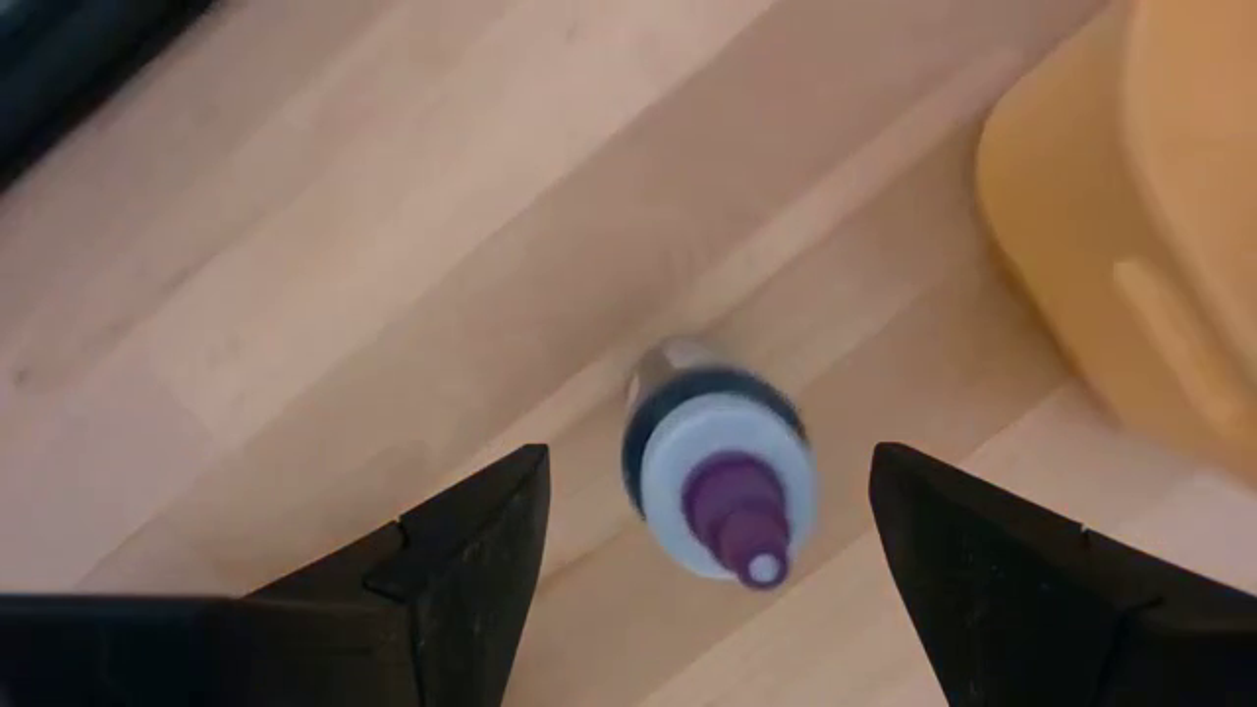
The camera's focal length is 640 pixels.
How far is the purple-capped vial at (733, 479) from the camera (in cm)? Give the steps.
Physical size: about 3.7 cm
Endpoints: (628, 418), (812, 524)
Apparent size = sqrt((812 - 628)^2 + (524 - 418)^2) = 212 px
Depth = focal length * physical size / apparent size = 640 * 3.7 / 212 = 11.2 cm
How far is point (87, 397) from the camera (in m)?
0.187
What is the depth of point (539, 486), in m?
0.097
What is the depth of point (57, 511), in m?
0.191
